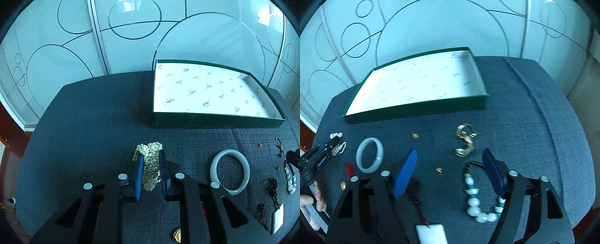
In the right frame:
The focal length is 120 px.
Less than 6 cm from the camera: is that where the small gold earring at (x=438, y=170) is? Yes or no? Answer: No
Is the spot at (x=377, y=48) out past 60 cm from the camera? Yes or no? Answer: No
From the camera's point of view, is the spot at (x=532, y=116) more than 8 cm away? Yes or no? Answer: Yes
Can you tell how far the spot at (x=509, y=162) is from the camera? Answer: Approximately 13.6 cm.
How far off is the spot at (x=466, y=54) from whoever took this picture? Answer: The spot at (x=466, y=54) sits about 29.4 cm away.
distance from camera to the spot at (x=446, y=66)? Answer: Its depth is about 28.5 cm.
